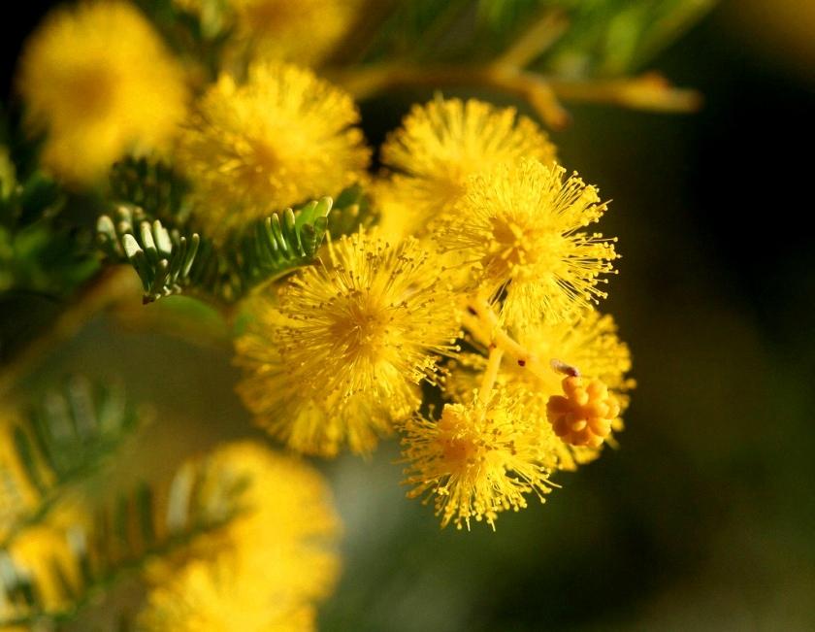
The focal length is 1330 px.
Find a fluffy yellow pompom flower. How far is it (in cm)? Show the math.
Position in the image: (346, 345)
Edges: (265, 426), (436, 257)
Apparent span = √((436 - 265)² + (426 - 257)²) = 240 px
Real span ≈ 1.3 cm
Depth = focal length · real span / apparent span = 1330 · 1.3 / 240 = 7.2 cm
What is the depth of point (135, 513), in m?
0.093
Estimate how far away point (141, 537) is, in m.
0.093
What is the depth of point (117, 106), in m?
0.103
